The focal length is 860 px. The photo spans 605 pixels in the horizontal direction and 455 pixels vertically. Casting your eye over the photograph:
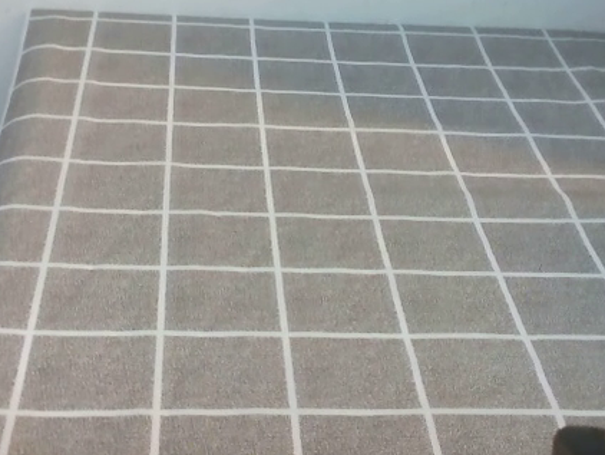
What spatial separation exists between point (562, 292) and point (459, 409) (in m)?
0.093

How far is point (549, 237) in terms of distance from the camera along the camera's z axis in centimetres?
42.5

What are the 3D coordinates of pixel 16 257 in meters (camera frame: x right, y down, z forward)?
(-0.126, 0.013, 0.378)

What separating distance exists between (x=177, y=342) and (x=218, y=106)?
0.193 m

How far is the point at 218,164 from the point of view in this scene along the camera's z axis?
0.453 m

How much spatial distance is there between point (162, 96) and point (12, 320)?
0.196 m

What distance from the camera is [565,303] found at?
15.21 inches

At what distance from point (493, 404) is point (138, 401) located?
13.6cm

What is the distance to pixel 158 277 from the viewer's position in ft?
1.237

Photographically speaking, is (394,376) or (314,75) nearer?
(394,376)

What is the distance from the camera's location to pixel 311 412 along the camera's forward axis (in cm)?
32.4

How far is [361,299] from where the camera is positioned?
37.8 cm

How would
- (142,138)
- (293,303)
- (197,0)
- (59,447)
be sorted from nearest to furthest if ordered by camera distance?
(59,447), (293,303), (142,138), (197,0)

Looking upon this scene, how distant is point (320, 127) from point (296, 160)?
38 mm

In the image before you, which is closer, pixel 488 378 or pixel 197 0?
pixel 488 378

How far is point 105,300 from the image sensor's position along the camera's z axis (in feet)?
1.188

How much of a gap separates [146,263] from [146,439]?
0.325ft

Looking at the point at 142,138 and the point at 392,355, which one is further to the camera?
the point at 142,138

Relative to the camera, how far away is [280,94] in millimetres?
519

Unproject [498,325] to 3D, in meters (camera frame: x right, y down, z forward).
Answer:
(0.084, 0.042, 0.372)

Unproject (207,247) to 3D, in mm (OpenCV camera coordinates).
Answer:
(-44, 9, 397)

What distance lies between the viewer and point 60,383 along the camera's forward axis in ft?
1.059

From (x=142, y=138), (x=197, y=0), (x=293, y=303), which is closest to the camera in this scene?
(x=293, y=303)
